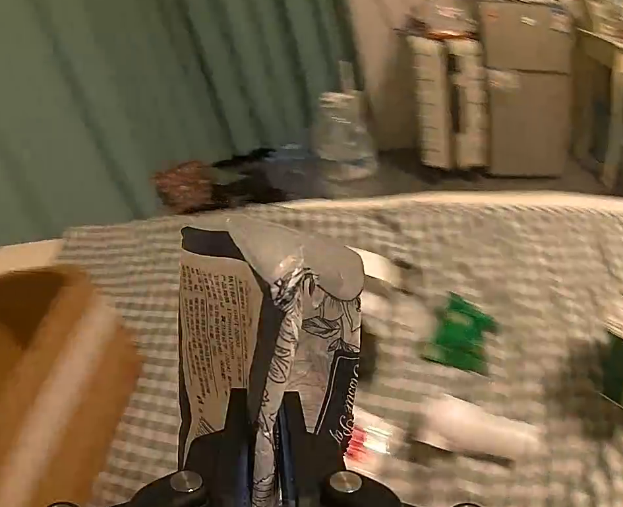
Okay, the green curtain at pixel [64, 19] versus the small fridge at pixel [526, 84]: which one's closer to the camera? The green curtain.
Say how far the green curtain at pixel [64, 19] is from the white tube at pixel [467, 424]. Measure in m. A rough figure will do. My estimate is 1.58 meters.
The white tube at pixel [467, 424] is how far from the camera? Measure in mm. Looks like 283 millimeters.
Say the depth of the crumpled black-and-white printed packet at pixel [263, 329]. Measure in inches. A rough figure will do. About 4 inches from the camera.
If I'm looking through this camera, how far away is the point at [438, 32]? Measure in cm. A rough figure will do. 139 centimeters or so.
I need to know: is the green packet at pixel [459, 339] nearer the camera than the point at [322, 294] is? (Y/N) N
